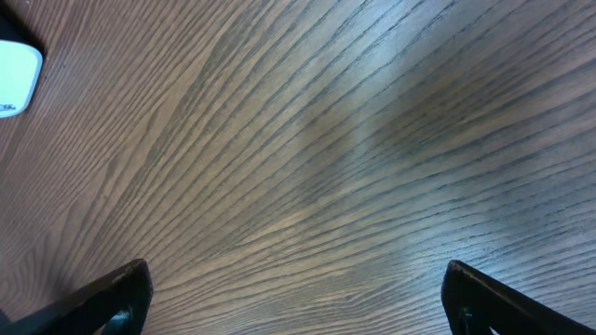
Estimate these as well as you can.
Input: please estimate depth for the point at (247,114)
Output: The camera is 19.8 centimeters from the point at (247,114).
Input: please estimate depth for the point at (288,23)
Output: The camera is 16.8 centimeters from the point at (288,23).
Input: please estimate depth for the point at (130,69)
Output: The camera is 22.1 centimeters from the point at (130,69).
